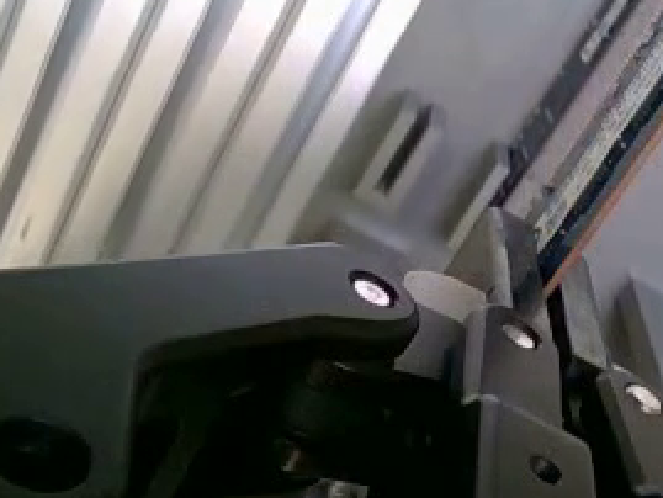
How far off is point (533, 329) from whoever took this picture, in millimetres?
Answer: 119 mm
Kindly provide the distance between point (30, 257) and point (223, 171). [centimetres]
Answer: 8.4 cm
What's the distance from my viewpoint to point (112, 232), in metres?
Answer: 0.380 m
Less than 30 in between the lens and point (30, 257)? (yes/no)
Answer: Yes
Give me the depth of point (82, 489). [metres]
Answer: 0.069 m
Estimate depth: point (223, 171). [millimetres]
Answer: 363 mm
